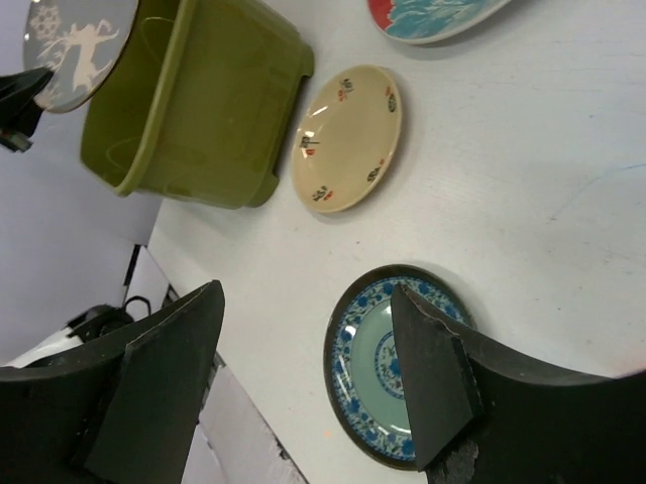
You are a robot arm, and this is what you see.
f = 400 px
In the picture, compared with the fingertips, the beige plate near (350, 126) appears higher.
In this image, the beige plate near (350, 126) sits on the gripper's right.
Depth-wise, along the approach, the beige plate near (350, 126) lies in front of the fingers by 27.4 cm.
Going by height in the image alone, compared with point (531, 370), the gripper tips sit higher.
